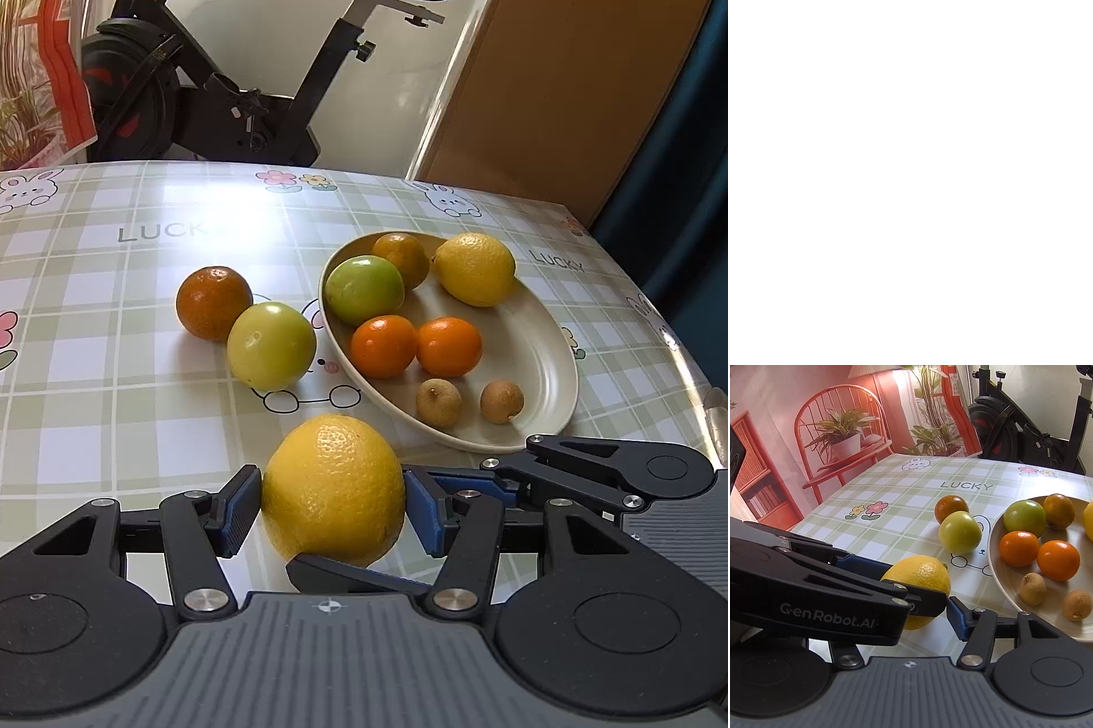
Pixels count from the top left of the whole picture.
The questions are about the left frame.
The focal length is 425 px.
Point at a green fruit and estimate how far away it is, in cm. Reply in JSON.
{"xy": [271, 346], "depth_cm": 20.1}
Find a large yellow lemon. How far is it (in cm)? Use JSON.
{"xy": [334, 491], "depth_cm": 12.3}
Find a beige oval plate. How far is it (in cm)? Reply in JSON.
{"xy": [543, 344], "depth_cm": 29.5}
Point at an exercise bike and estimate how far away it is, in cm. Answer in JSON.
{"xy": [226, 101], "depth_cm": 68.3}
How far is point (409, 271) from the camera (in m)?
0.28
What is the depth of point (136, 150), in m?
0.95
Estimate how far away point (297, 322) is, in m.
0.21
